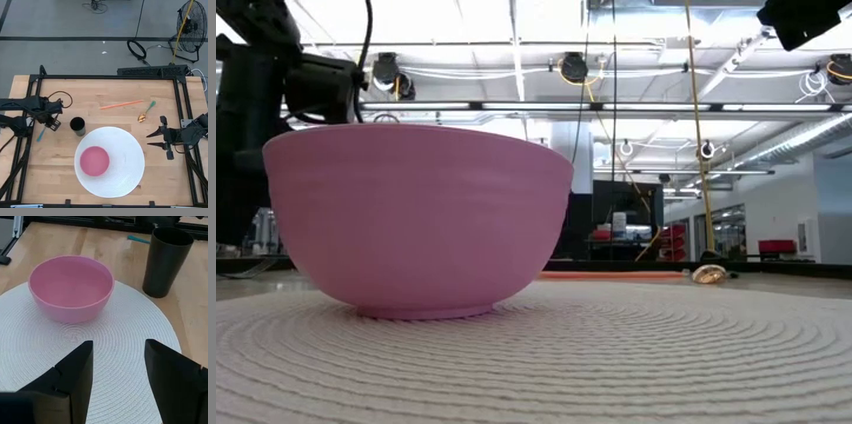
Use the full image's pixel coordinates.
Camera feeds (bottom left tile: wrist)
Question: Hey, how wide's the black cup at (167, 260)? I need it in mm.
Answer: 69 mm

Question: real length of the black cup at (167, 260)? I need it in mm.
Answer: 142 mm

